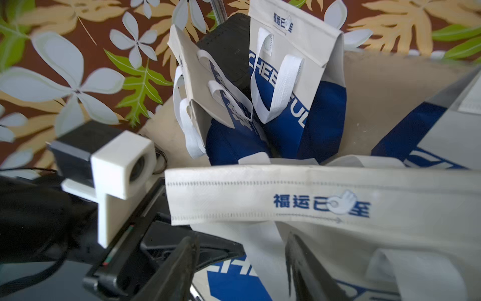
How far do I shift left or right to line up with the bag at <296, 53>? Right: 7.2 cm
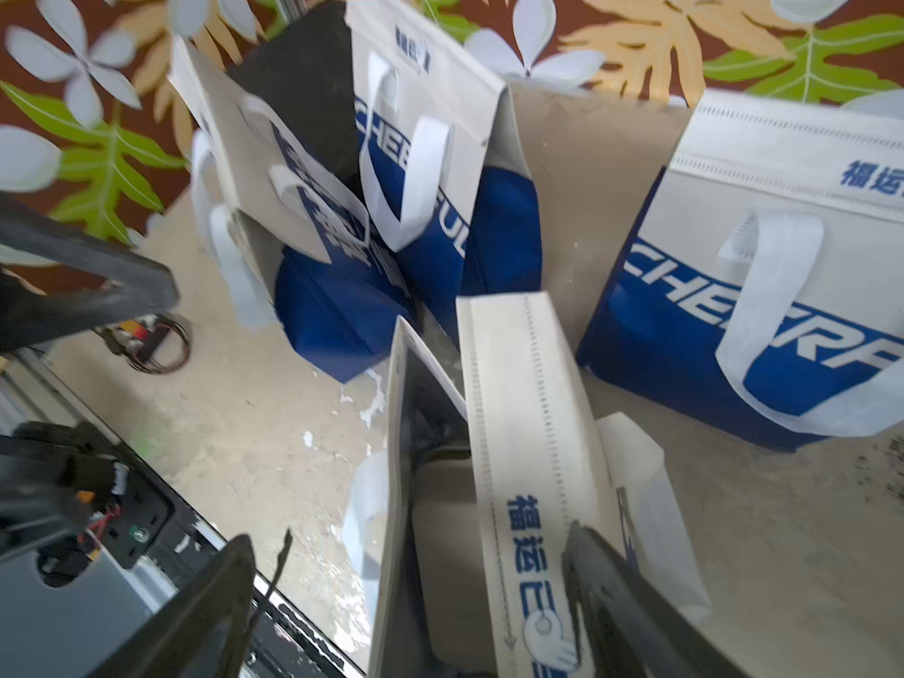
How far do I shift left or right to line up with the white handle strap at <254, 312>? Left: 13.3 cm
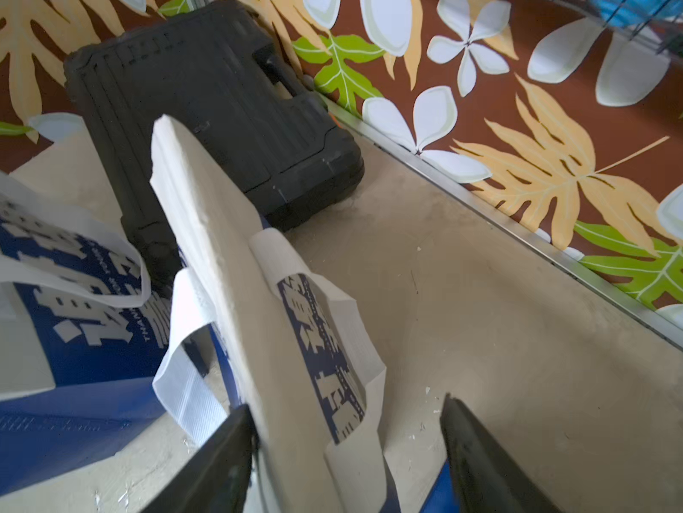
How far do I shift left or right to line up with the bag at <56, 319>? Left: 19.5 cm
